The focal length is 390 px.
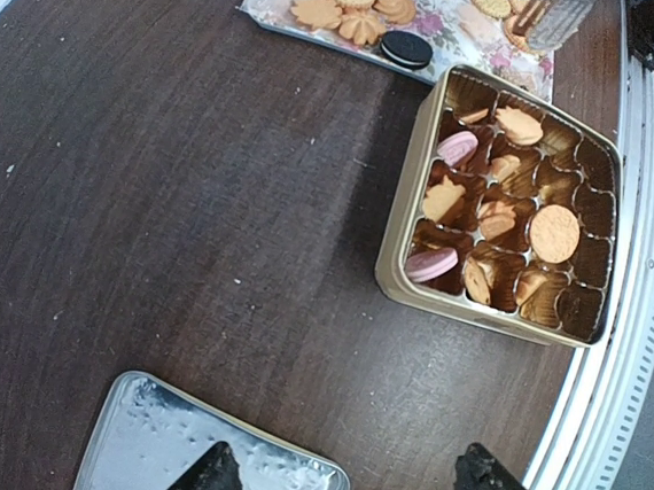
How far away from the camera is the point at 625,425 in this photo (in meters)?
0.281

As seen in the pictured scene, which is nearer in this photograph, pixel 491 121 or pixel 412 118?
pixel 491 121

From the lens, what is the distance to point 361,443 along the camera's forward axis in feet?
0.847

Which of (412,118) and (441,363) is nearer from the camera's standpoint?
(441,363)

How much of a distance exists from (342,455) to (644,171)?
43.9cm

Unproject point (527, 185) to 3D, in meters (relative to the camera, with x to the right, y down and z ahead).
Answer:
(0.151, -0.047, 0.264)

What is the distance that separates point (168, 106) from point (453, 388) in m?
0.321

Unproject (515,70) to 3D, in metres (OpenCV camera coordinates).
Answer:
(0.186, -0.177, 0.328)

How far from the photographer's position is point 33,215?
0.258 meters

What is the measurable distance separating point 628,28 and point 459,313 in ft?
1.724

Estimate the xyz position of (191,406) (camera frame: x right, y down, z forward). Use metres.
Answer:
(-0.098, 0.114, 0.247)

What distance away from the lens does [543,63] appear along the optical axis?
33.4 centimetres

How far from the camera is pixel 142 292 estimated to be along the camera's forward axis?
260 mm

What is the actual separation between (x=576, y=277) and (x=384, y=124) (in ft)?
0.668

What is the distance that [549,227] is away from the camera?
249 mm

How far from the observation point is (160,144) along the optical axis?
280mm

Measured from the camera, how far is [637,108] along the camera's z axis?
14.03 inches

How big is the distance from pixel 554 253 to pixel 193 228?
26.6cm

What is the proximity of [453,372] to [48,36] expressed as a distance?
494mm

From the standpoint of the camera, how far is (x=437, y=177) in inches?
10.06

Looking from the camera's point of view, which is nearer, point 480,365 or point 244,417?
point 244,417
